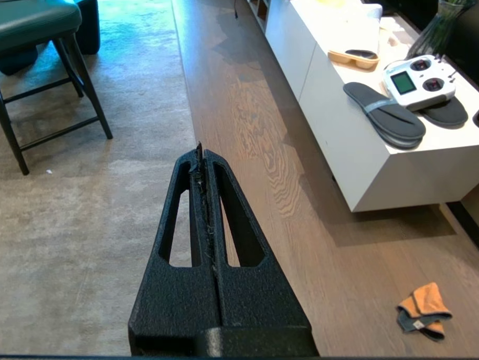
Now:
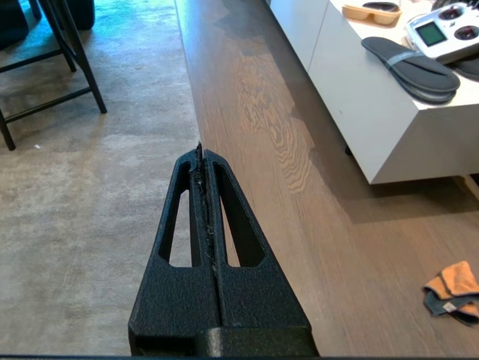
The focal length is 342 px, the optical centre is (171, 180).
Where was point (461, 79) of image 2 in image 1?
[427, 126]
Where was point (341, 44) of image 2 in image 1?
[326, 85]
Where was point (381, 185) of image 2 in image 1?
[362, 213]
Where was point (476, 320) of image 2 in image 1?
[441, 336]
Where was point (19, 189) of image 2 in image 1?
[34, 213]
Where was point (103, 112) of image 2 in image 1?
[109, 137]
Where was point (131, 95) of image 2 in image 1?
[135, 121]
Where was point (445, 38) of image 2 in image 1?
[414, 88]
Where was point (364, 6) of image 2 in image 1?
[346, 52]
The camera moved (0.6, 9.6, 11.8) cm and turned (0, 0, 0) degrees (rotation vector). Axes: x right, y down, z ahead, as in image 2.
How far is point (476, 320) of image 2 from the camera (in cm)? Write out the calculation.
Same point in image 1: (441, 336)
Lens distortion: small
Corrected for the turn = (441, 336) rotated by (0, 0, 0) degrees = (441, 336)
Parallax in x = 441 - 476 = -35 px
Pixels from centre = 441 - 171 = 270 px
Depth = (focal length * move right - pixels from centre * move ahead) / parallax = (342 * 0.6 - 270 * 11.8) / (-35) = (205.2 - 3186) / (-35) = -2980.8 / (-35) = 85.2 cm
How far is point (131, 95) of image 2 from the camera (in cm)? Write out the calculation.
Same point in image 1: (135, 121)
Lens distortion: small
Corrected for the turn = (135, 121) rotated by (0, 0, 0) degrees = (135, 121)
Parallax in y = 121 - 95 = 26 px
Pixels from centre = 121 - 180 = -59 px
Depth = (focal length * move down - pixels from centre * move ahead) / parallax = (342 * 9.6 - (-59) * 11.8) / 26 = (3283.2 - (-696.2)) / 26 = 3979.4 / 26 = 153.1 cm
